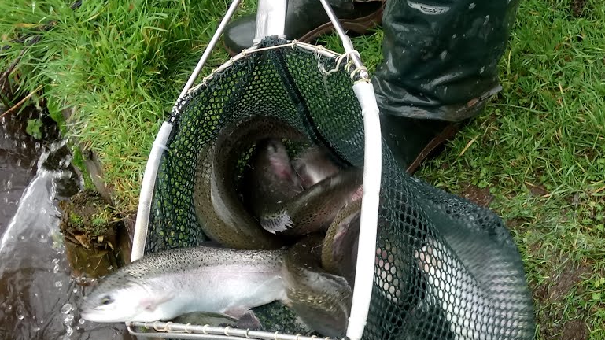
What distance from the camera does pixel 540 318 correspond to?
2.32 metres

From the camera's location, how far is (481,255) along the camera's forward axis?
222 centimetres

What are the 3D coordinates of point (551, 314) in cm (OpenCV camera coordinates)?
(82, 48, 233)

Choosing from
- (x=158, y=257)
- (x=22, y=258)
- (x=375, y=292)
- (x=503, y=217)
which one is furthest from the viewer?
(x=22, y=258)

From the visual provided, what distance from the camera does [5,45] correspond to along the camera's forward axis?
3.52m

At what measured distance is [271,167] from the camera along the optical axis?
272 centimetres

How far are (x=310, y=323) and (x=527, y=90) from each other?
131cm

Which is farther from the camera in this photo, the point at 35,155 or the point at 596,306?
the point at 35,155

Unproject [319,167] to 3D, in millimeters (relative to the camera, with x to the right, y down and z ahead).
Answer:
(67, -8, 2676)

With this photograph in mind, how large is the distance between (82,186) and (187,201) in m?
1.00

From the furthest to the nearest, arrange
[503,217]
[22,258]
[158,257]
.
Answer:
[22,258] > [503,217] > [158,257]

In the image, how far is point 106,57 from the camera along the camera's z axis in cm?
316

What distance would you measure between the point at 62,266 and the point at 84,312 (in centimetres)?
107

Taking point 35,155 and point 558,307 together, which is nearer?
point 558,307

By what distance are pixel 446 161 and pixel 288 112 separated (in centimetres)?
62

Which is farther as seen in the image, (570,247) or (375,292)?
(570,247)

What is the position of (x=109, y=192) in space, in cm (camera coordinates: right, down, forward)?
(-77, 9, 305)

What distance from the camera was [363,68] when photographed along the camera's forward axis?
1864 mm

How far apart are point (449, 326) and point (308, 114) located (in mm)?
1052

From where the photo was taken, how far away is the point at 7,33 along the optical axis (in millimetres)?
3441

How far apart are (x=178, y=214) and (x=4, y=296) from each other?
107cm

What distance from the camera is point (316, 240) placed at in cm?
233

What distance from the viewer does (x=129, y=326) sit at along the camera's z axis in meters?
1.98
